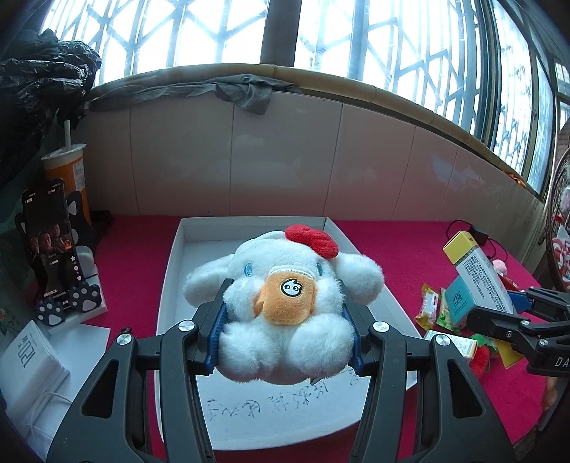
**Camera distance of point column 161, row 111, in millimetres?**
301 millimetres

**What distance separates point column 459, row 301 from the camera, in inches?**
9.1 inches

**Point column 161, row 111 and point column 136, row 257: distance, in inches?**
10.0 inches

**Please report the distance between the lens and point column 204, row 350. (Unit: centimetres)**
6.9 centimetres

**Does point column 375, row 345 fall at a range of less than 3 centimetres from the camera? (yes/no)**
No

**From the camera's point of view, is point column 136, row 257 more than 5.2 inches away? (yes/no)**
Yes

